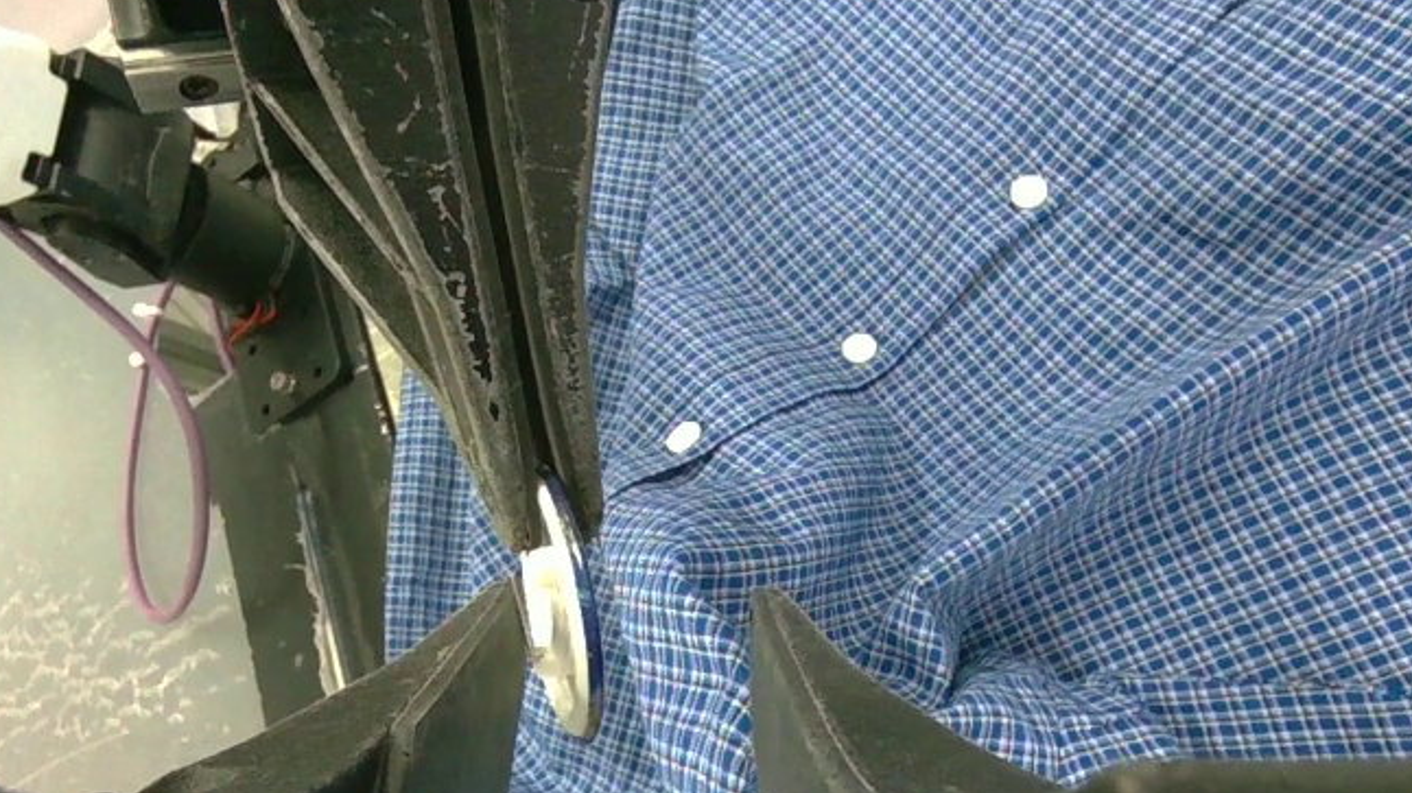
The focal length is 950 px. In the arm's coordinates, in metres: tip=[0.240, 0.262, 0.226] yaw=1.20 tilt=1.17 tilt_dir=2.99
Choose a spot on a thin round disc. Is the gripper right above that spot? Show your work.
Thin round disc: at (560, 612)
Spot straight below the gripper: (634, 606)
Offset right in the image ~ -0.003 m
Offset up in the image ~ -0.002 m
Image right, in the arm's axes = (cos(yaw), sin(yaw)) = (cos(1.20), sin(1.20)) = (0.362, 0.932)
Image up, in the arm's axes = (-sin(yaw), cos(yaw)) = (-0.932, 0.362)
Move = offset right * image right + offset up * image up = -0.003 * (0.362, 0.932) + (-0.002) * (-0.932, 0.362) = (0.001, -0.004) m
New position = tip + move = (0.240, 0.262) + (0.001, -0.004) = (0.241, 0.258) m
Length of the move = sqrt(0.001**2 + (-0.004)**2) = 0.004 m
Lined up (within 0.02 m)? 0.004 < 0.02, so yes
